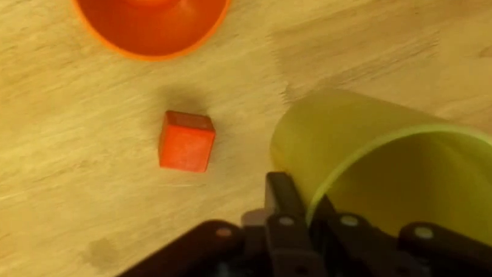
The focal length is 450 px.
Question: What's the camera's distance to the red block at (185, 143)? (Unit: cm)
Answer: Around 33.4 centimeters.

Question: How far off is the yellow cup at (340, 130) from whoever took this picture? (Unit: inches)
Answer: Maybe 6.1 inches.

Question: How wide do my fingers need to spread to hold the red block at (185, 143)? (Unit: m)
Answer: About 0.040 meters.

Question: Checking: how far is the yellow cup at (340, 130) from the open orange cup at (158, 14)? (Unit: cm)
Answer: approx 17.1 centimeters

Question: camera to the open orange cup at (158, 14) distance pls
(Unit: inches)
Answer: About 11.2 inches.

